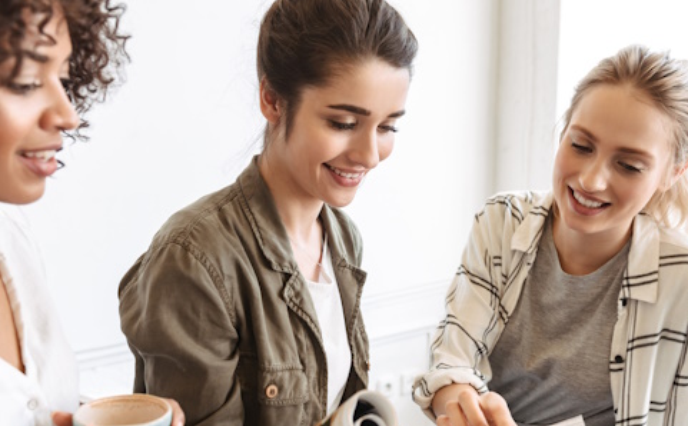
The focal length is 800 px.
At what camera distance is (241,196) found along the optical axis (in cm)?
128

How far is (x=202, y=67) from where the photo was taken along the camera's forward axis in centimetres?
220

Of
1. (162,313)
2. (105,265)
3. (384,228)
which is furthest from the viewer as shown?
(384,228)

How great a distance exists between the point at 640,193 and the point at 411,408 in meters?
1.61

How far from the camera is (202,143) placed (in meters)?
2.24

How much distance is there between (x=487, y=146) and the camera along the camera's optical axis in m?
2.94

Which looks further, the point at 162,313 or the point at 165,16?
the point at 165,16

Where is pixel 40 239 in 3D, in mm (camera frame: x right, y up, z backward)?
(-751, -66, -1975)

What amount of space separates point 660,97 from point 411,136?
4.37 feet

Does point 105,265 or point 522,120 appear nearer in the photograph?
point 105,265

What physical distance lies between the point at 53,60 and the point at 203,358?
464 mm

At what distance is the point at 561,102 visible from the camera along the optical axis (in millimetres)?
2731

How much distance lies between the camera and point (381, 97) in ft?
4.12

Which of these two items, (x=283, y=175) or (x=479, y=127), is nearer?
(x=283, y=175)

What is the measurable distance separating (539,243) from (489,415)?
1.47 ft

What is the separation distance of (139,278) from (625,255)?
0.88 meters

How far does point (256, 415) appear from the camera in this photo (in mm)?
1224

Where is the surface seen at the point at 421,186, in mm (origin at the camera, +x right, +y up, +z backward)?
(267, 91, -2774)

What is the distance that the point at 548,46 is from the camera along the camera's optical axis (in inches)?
107

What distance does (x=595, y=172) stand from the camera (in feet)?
4.68

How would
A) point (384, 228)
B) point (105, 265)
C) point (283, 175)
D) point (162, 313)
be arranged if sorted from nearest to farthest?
point (162, 313) → point (283, 175) → point (105, 265) → point (384, 228)

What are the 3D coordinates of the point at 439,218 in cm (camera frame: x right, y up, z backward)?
(34, -2, -285)

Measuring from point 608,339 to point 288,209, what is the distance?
2.09 ft
